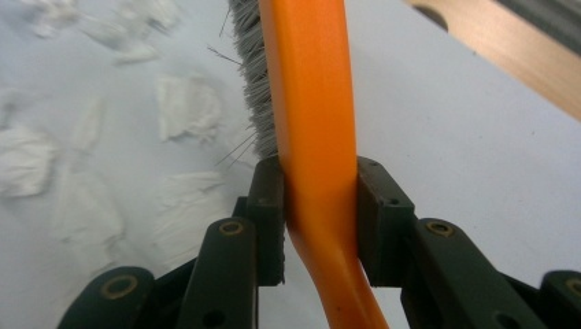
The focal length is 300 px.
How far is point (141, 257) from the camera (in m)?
0.183
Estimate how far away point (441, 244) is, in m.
0.065
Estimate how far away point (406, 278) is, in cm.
7.4
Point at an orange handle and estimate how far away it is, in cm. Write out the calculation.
Position in the image: (315, 137)
Opposite edges: (284, 170), (357, 160)
Apparent size = sqrt((357 - 284)**2 + (170 - 160)**2) = 74 px
Actual size ~ 2.2 cm
Distance = focal length * actual size / apparent size = 300 * 2.2 / 74 = 8.9 cm
